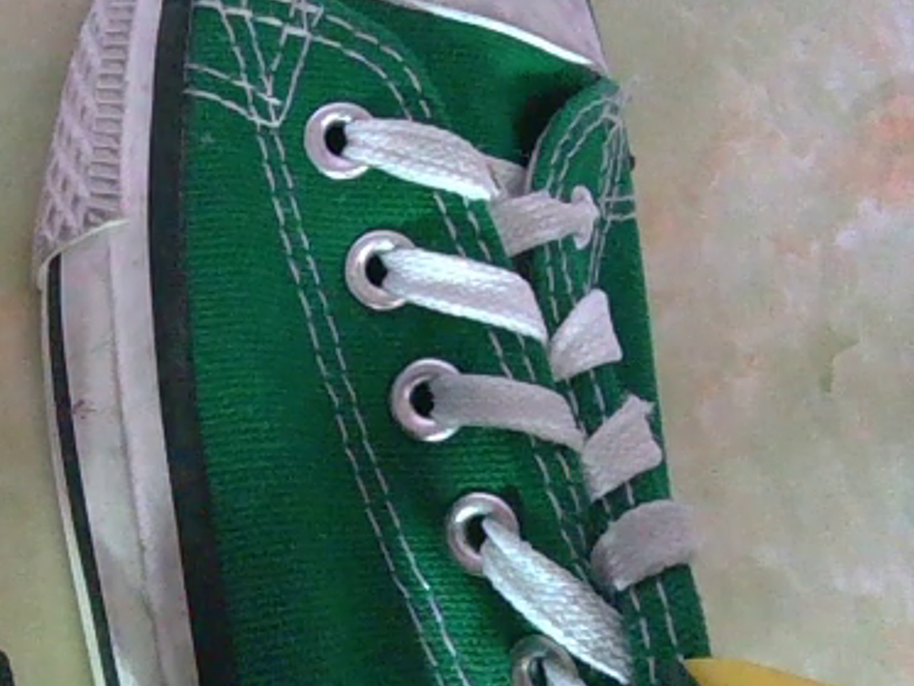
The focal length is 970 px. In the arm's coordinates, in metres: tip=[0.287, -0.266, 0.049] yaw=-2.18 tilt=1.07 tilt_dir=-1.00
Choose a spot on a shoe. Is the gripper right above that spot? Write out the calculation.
Shoe: pixel (351, 493)
Where the gripper would land: (301, 652)
Error right in the picture ≈ 0.005 m
Error up in the picture ≈ 0.018 m
Picture right, in the arm's axes = (cos(yaw), sin(yaw)) = (cos(-2.18), sin(-2.18)) = (-0.572, -0.820)
Picture up, in the arm's axes = (-sin(yaw), cos(yaw)) = (0.820, -0.572)
Move = error right × picture right + error up × picture up = 0.005 × (-0.572, -0.820) + 0.018 × (0.820, -0.572) = (0.012, -0.014) m
Target = tip + move = (0.287, -0.266) + (0.012, -0.014) = (0.299, -0.280) m
Distance to move = √(0.012² + (-0.014)²) = 0.018 m
Lined up (within 0.02 m)? 0.018 < 0.02, so yes
